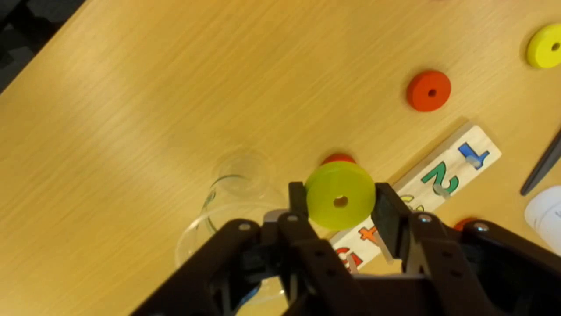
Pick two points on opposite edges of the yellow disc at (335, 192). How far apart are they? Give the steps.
Physical size ≈ 3.6 cm
Endpoints: (314, 171), (363, 220)
Apparent size = √((363 - 314)² + (220 - 171)²) = 69 px
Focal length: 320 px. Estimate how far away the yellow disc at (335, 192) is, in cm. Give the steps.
Depth = focal length · physical size / apparent size = 320 · 3.6 / 69 = 16.7 cm
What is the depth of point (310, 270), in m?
0.089
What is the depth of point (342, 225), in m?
0.166
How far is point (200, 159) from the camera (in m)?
0.299
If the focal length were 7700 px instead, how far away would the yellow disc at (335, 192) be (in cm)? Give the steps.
Depth = focal length · physical size / apparent size = 7700 · 3.6 / 69 = 401.7 cm
